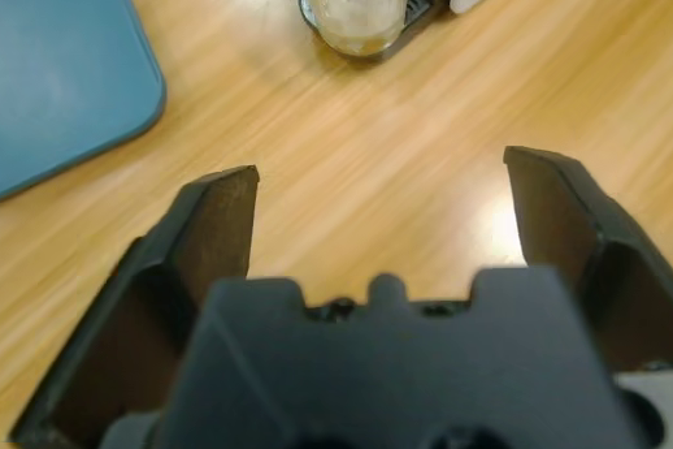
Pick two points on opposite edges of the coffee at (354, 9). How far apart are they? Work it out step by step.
Real size ≈ 5.7 cm
Edge pixels: (318, 9), (404, 9)
Size in the image = 404 - 318 = 86 px
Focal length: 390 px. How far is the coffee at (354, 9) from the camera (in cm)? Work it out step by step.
Distance from the camera = focal length * real size / size in the image = 390 * 5.7 / 86 = 25.8 cm
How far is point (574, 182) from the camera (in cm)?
9.1
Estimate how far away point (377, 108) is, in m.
0.289
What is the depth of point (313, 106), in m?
0.290
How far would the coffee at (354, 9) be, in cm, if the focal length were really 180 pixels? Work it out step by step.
Distance from the camera = focal length * real size / size in the image = 180 * 5.7 / 86 = 11.9 cm
